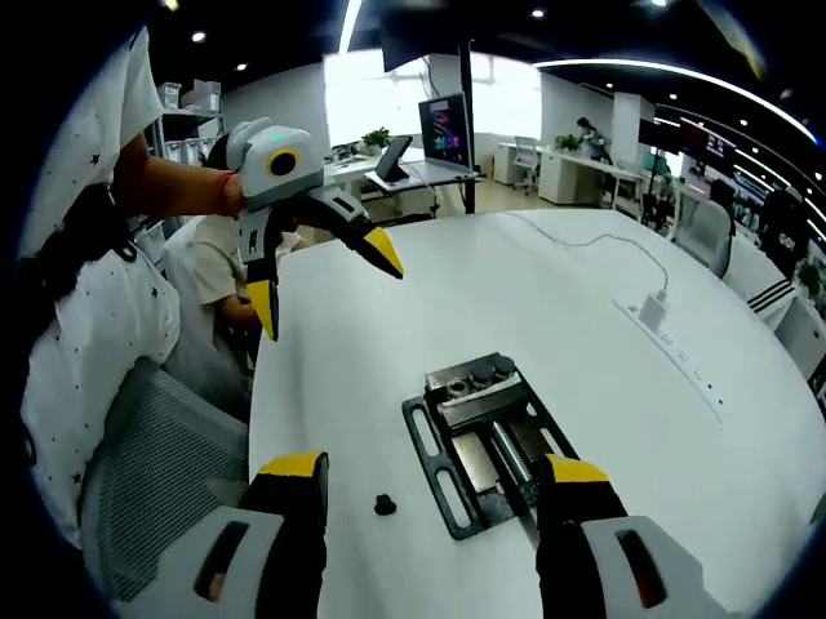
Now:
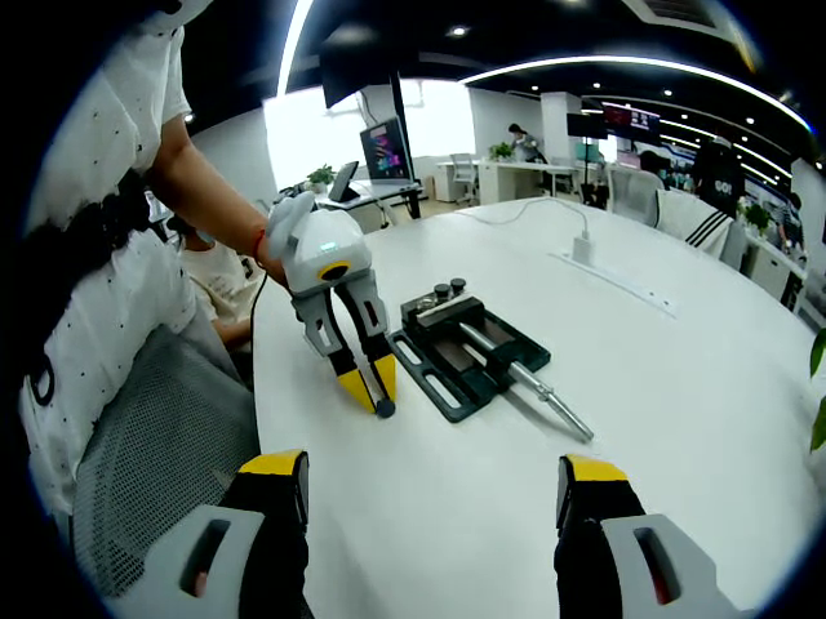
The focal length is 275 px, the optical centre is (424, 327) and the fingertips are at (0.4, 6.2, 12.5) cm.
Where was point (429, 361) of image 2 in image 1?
[446, 454]
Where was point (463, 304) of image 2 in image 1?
[504, 397]
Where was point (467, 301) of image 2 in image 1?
[510, 389]
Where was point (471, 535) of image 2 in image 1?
out of view
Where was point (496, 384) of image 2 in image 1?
[511, 513]
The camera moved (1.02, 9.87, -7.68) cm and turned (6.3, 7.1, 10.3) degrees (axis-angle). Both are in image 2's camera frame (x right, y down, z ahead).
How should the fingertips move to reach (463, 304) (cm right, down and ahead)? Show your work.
Match in image 1: (504, 397)
Lens distortion: small
With the camera's turn undone = (504, 397) rotated by (-6.3, -7.1, -10.3) degrees = (484, 415)
Parallax in y = 415 - 304 = 111 px
Pixels from centre = 415 - 327 = 88 px
Depth = (focal length * move down - pixels from centre * move ahead) / parallax = (275 * 9.87 - 88 * (-7.68)) / 111 = (2714.25 - (-675.84)) / 111 = 3390.09 / 111 = 30.5 cm
Right of the camera = (x - centre x) * depth / focal length = (463 - 424) * 30.5 / 275 = 4.3 cm
Down from the camera = (y - centre y) * depth / focal length = (304 - 327) * 30.5 / 275 = -2.6 cm
Offset = (right, down, depth) - fingertips = (4.3, -2.6, 30.5) - (0.4, 6.2, 12.5) = (3.9, -8.8, 18.0) cm
Would closing now pinch that exact spot? no
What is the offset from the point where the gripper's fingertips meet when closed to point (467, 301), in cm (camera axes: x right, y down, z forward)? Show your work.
Match in image 1: (510, 389)
Lens distortion: small
With the camera's turn undone = (510, 389) rotated by (-6.3, -7.1, -10.3) degrees = (488, 405)
Parallax in y = 405 - 301 = 104 px
Pixels from centre = 405 - 327 = 78 px
Depth = (focal length * move down - pixels from centre * move ahead) / parallax = (275 * 9.87 - 78 * (-7.68)) / 104 = (2714.25 - (-599.04)) / 104 = 3313.29 / 104 = 31.9 cm
Right of the camera ~ 5.1 cm
Down from the camera ~ -3.1 cm
Offset = (right, down, depth) - fingertips = (5.1, -3.1, 31.9) - (0.4, 6.2, 12.5) = (4.7, -9.3, 19.4) cm
Would closing now pinch that exact spot? no
